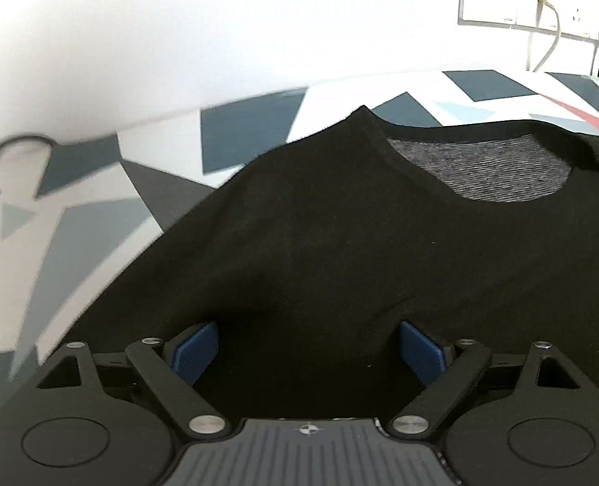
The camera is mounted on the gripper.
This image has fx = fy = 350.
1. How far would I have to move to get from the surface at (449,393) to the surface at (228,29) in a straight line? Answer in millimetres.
330 millimetres
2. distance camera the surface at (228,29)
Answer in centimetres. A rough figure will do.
28 centimetres
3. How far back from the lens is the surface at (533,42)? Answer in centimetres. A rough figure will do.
31 centimetres
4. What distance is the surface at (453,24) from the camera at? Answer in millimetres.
300 millimetres
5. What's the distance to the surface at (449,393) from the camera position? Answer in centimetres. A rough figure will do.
7 centimetres
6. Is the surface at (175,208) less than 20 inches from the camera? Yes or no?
yes
